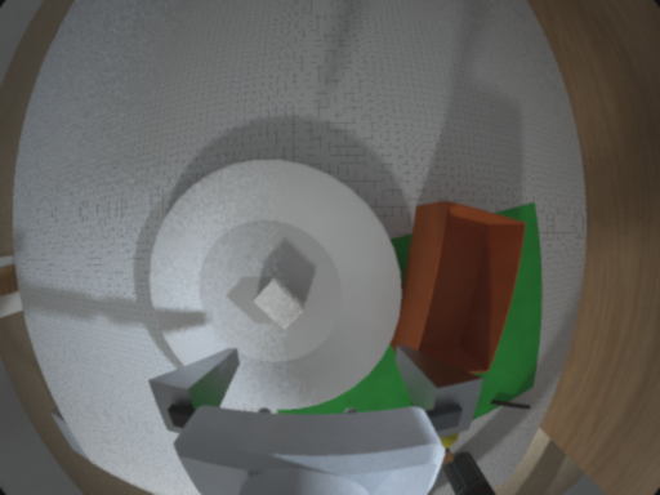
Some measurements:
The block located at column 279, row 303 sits 225 millimeters from the camera.
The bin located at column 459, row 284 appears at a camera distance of 249 millimeters.
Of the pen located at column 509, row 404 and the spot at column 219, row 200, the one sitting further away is the pen located at column 509, row 404.
